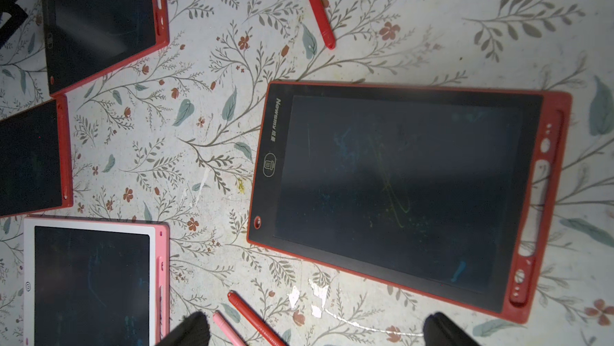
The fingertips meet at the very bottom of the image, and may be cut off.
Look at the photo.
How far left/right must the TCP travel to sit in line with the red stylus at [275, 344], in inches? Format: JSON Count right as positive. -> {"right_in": -1.7}
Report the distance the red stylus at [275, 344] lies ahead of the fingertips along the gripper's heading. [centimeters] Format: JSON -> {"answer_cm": 6.9}
